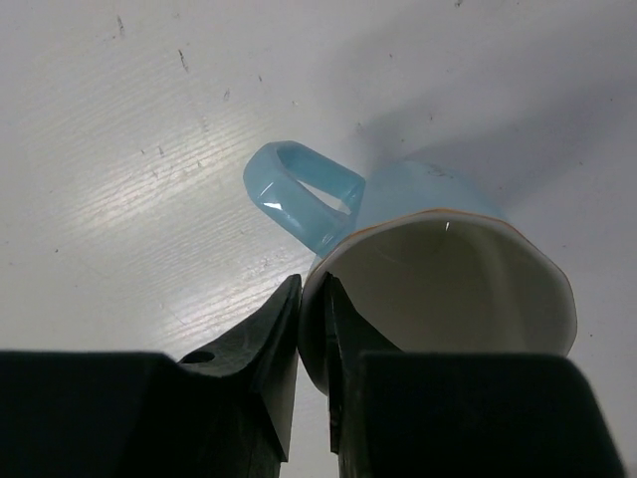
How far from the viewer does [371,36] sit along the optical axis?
0.198 m

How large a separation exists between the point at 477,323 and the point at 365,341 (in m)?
0.100

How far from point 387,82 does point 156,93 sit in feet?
0.412

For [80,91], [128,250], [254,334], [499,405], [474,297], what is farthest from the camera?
[128,250]

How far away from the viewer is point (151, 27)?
0.204m

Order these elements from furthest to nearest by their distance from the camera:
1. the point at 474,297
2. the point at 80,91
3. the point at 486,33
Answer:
the point at 80,91
the point at 486,33
the point at 474,297

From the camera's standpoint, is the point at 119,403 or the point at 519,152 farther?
the point at 519,152

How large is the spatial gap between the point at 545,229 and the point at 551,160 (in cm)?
3.8

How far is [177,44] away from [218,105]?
0.037 meters

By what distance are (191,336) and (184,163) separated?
112mm

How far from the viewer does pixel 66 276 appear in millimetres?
249

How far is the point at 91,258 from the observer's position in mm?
244

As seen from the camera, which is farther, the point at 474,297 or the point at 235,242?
the point at 235,242

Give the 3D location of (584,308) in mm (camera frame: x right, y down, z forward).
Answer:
(155, 43, 232)

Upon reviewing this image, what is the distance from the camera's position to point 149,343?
259 millimetres

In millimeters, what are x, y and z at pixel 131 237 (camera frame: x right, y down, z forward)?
(-119, 0, 238)

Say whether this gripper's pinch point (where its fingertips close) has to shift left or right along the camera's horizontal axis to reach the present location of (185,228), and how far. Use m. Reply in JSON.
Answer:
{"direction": "left", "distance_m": 0.079}

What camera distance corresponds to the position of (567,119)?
20.3 centimetres

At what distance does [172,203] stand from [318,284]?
143 millimetres

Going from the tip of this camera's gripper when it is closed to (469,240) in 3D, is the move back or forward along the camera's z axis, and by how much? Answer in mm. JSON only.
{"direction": "forward", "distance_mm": 29}

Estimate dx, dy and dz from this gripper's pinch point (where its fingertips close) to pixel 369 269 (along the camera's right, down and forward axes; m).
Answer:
(0.026, -0.003, 0.041)

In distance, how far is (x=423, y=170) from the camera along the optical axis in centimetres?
19.2

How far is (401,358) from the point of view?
3.3 centimetres

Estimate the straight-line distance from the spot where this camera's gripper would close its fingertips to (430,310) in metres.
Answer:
0.065

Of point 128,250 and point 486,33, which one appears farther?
point 128,250

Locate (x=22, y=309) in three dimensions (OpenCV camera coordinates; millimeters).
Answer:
(-203, 48, 258)

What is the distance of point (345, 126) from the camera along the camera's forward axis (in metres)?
0.212
